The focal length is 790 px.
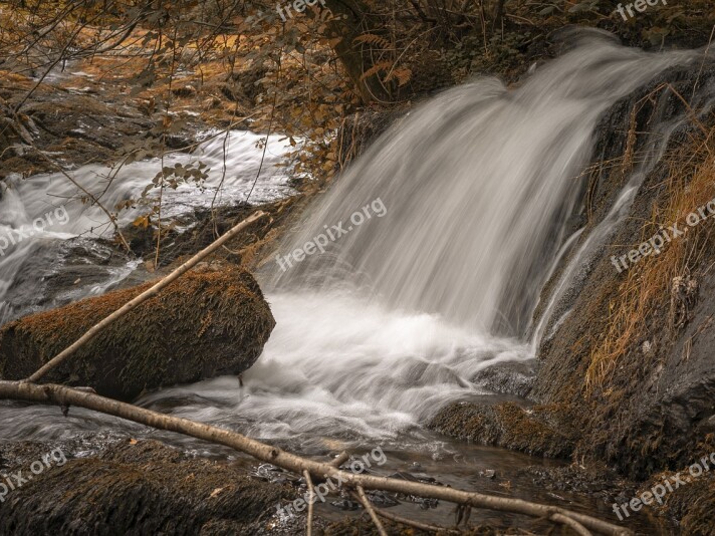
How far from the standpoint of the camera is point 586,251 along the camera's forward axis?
5.21 meters

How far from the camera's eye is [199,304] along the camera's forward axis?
5.34 metres

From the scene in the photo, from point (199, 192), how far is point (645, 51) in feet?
17.5

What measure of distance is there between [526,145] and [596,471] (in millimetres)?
3616

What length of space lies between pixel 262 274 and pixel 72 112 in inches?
223

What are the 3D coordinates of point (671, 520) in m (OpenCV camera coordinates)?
(1.22, 0.98, 3.06)

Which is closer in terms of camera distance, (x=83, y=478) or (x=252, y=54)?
(x=83, y=478)

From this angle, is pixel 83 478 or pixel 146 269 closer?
pixel 83 478

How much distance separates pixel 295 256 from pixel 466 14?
10.7 feet

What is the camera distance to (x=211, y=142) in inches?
450

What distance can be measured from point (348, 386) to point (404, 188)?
2.73m

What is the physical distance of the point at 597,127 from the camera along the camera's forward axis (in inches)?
237

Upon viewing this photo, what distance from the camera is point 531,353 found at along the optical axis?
17.1 feet

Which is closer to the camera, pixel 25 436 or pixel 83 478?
pixel 83 478

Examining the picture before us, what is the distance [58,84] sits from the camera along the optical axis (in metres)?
13.0

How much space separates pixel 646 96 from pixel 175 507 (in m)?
4.30

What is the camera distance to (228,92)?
1249 centimetres

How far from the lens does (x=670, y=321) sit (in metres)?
3.74

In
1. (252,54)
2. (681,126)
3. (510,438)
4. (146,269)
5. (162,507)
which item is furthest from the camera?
(146,269)

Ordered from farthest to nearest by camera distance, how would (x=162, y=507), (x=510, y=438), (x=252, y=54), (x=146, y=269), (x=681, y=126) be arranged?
(x=146, y=269)
(x=252, y=54)
(x=681, y=126)
(x=510, y=438)
(x=162, y=507)

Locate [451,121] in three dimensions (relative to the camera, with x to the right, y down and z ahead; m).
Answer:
(0.89, -1.39, 7.48)

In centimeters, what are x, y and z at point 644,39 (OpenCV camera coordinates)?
(276, -220, 760)

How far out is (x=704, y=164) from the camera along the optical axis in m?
4.25
